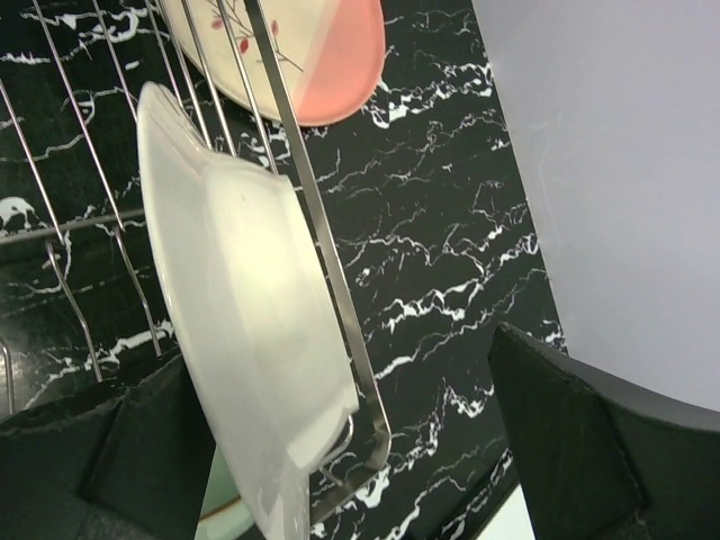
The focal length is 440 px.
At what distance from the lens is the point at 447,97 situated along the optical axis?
0.487 m

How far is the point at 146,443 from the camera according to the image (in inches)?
3.53

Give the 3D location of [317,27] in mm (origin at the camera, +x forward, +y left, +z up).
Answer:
(380, 40, 215)

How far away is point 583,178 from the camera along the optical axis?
0.510 metres

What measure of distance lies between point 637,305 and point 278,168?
1.451ft

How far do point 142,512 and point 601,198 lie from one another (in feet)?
1.772

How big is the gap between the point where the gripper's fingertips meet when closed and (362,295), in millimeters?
251

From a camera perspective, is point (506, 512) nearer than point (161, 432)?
No

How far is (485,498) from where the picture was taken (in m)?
0.486

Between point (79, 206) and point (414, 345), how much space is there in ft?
0.991

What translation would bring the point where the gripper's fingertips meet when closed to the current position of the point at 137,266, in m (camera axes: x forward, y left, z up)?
(0.140, 0.148, 0.025)

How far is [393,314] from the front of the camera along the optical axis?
0.421 m

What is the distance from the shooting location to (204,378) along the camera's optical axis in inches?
3.77

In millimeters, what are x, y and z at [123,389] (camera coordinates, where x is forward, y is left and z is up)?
(88, 49, -23)

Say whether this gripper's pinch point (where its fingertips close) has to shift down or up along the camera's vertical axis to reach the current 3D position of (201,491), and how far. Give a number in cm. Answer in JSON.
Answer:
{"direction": "down", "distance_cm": 3.9}

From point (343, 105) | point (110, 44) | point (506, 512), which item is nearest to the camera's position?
point (110, 44)

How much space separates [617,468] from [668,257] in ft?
1.628

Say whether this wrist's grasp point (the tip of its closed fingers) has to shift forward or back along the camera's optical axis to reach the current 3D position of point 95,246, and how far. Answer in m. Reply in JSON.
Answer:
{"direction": "forward", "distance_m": 0.126}

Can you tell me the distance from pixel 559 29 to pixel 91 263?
49.9 centimetres

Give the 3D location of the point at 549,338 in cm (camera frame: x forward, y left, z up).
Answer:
(58.3, -24.6, -8.4)

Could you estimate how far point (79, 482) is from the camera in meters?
0.069

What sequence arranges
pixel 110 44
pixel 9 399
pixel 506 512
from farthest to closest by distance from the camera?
1. pixel 506 512
2. pixel 110 44
3. pixel 9 399

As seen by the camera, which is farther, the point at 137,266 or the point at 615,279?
the point at 615,279

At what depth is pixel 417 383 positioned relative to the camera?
43.5cm

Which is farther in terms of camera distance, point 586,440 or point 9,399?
point 9,399

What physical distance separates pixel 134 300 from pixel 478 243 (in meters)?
0.359

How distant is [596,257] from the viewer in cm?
53.3
